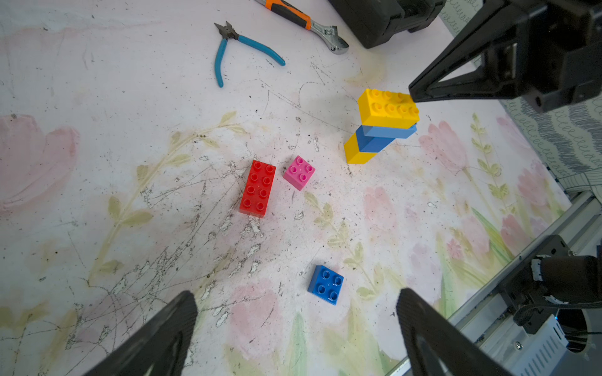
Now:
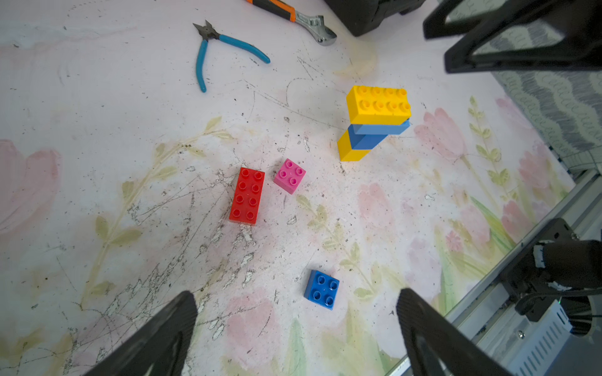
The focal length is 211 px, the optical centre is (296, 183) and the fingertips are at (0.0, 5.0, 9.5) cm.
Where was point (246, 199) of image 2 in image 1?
[257, 191]
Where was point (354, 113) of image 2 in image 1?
[366, 114]
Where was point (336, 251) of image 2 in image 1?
[341, 249]
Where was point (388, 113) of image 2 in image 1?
[398, 116]
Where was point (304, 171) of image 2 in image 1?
[313, 169]
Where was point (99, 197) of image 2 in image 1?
[114, 178]
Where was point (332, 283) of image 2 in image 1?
[337, 279]
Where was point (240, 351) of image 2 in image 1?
[242, 340]
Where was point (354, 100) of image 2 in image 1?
[366, 102]
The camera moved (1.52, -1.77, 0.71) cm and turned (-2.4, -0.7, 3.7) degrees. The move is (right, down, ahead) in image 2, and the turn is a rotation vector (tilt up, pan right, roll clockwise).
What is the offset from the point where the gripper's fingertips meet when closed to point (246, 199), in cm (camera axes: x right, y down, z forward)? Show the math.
Same point in image 1: (257, 191)
Lens distortion: small
Without the rotation = (257, 191) rotated by (2.4, 0.7, -3.7) degrees = (260, 185)
Disparity in x = 260 - 246 = 14 px
Pixels from centre = 260 - 296 = -36 px
Depth = (focal length * move right - pixels from centre * move ahead) / disparity = (211 * 1.52 - (-36) * 0.71) / 14 = (320.72 - (-25.56)) / 14 = 346.28 / 14 = 24.7 cm
Right of the camera = (x - centre x) * depth / focal length = (246 - 296) * 24.7 / 211 = -5.9 cm
Down from the camera = (y - centre y) * depth / focal length = (199 - 183) * 24.7 / 211 = 1.9 cm
Offset = (right, down, depth) - fingertips = (-5.9, 1.9, 24.7) - (0.0, 5.0, 9.5) = (-5.9, -3.1, 15.2) cm
If I closed now, would that point be between the fingertips? no
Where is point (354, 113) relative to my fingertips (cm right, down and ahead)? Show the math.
Same point in image 1: (366, 114)
Lens distortion: small
Without the rotation = (366, 114) rotated by (2.4, 0.7, -3.7) degrees = (365, 99)
Disparity in y = 99 - 113 = -14 px
Pixels from centre = 99 - 183 = -84 px
Depth = (focal length * move down - pixels from centre * move ahead) / disparity = (211 * (-1.77) - (-84) * 0.71) / (-14) = (-373.47 - (-59.64)) / (-14) = -313.83 / (-14) = 22.4 cm
Right of the camera ~ 6.1 cm
Down from the camera ~ -6.9 cm
Offset = (right, down, depth) - fingertips = (6.1, -6.9, 22.4) - (0.0, 5.0, 9.5) = (6.1, -11.9, 12.9) cm
If I closed now, would that point be between the fingertips? no
